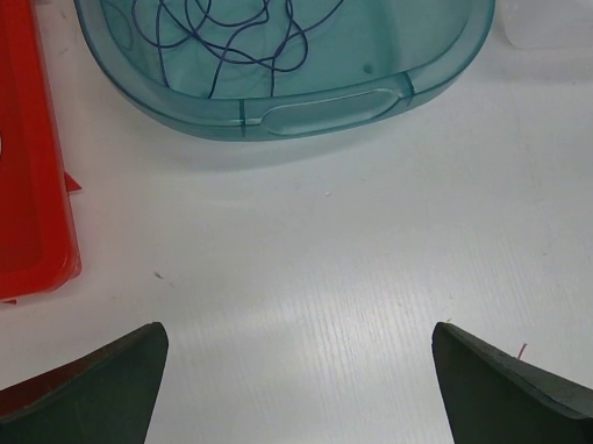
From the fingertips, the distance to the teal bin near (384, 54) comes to 29.5 centimetres.
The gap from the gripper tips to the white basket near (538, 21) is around 32.1 centimetres.
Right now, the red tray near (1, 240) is 25.3 centimetres from the gripper tips.
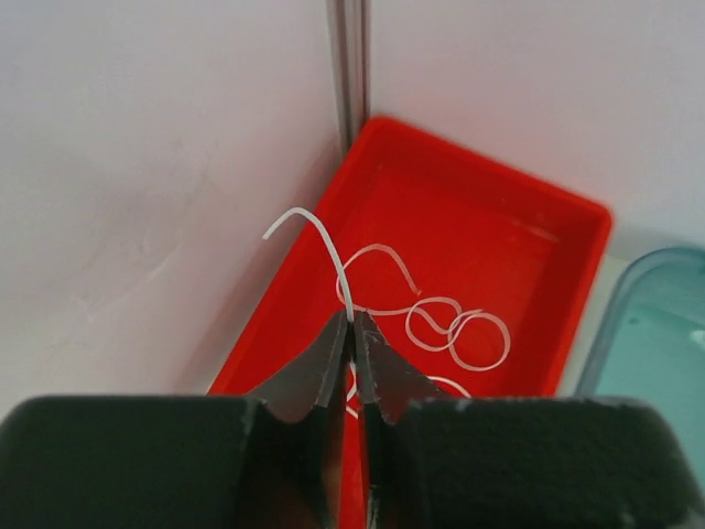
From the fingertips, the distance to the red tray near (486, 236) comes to 39.8 centimetres.
